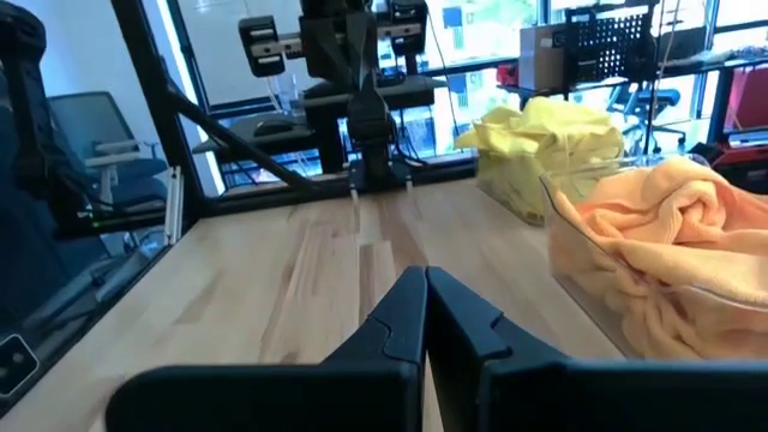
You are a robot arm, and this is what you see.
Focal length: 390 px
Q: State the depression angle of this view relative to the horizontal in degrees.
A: 23
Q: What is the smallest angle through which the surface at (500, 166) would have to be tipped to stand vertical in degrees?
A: 4
